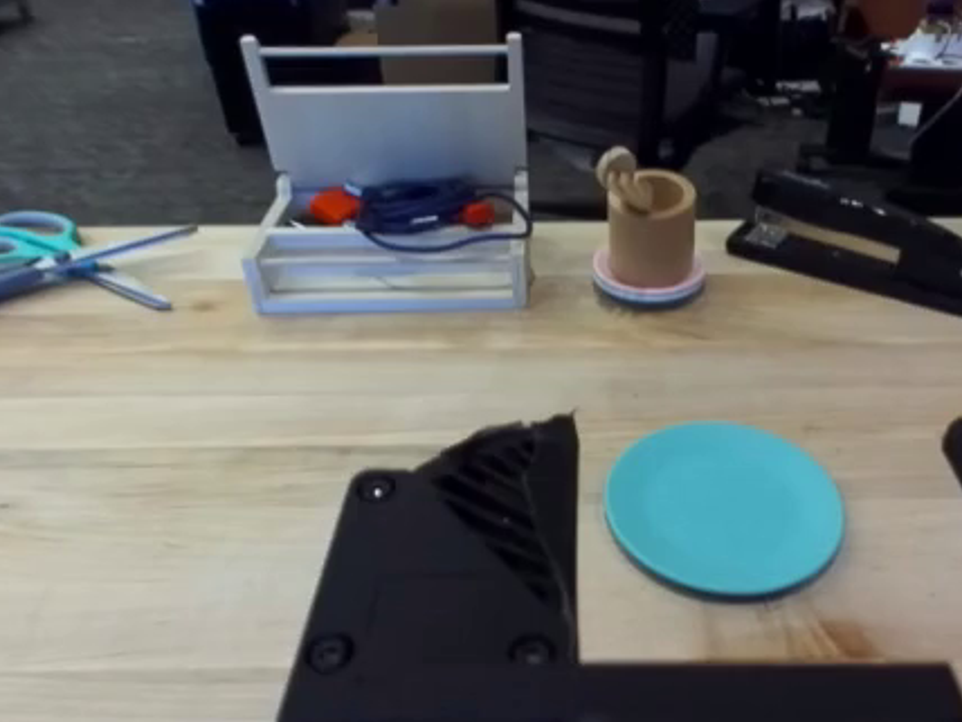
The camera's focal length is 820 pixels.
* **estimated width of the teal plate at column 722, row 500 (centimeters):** 11
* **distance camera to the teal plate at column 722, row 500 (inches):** 16
